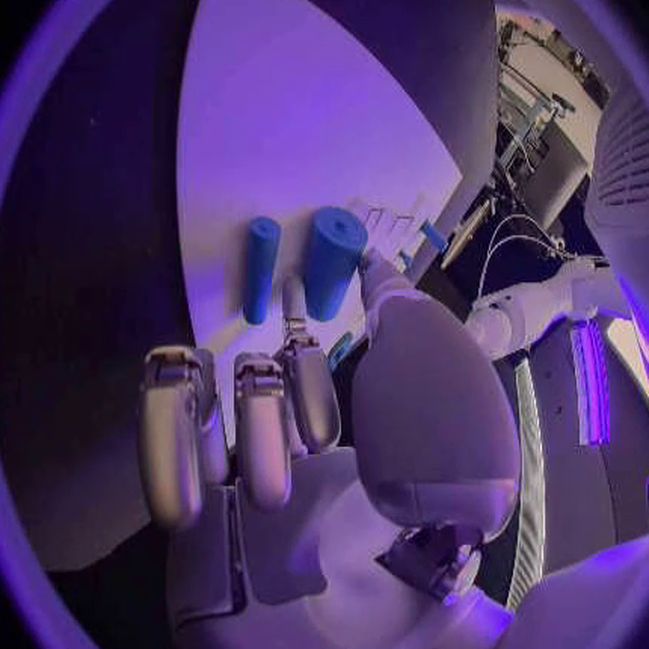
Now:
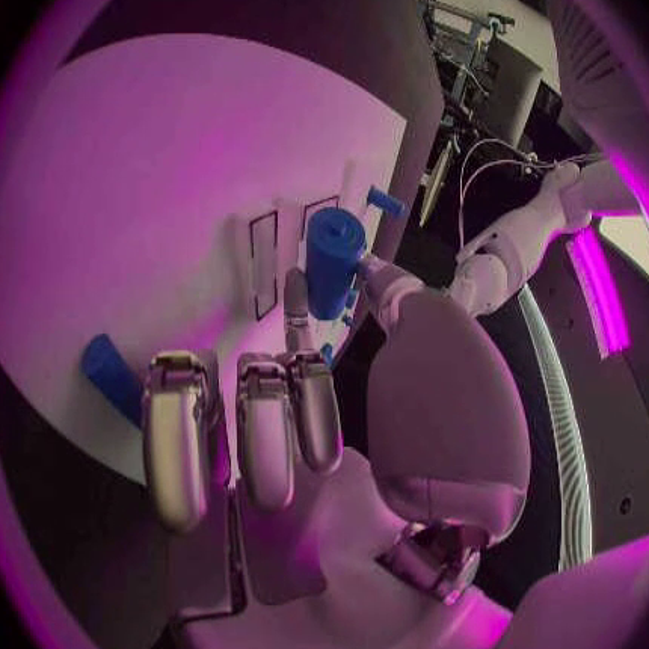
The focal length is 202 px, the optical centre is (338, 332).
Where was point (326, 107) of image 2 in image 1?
[422, 151]
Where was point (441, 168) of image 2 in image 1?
[474, 222]
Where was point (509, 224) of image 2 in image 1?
[523, 292]
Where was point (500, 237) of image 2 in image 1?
[513, 300]
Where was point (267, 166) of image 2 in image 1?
[383, 174]
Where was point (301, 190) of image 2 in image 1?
[390, 200]
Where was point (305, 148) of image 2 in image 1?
[403, 173]
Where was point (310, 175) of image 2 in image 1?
[398, 192]
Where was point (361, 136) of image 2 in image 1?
[432, 178]
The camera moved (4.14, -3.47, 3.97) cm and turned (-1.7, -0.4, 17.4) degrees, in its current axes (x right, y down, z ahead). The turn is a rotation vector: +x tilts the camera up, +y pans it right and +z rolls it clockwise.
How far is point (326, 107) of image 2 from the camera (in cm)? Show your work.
In image 1: (422, 151)
Lens distortion: too large to triangulate
Estimated depth ~ 10.0 cm
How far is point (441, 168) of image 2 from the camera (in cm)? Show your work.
In image 1: (474, 222)
Lens distortion: too large to triangulate
Estimated depth ~ 126.9 cm
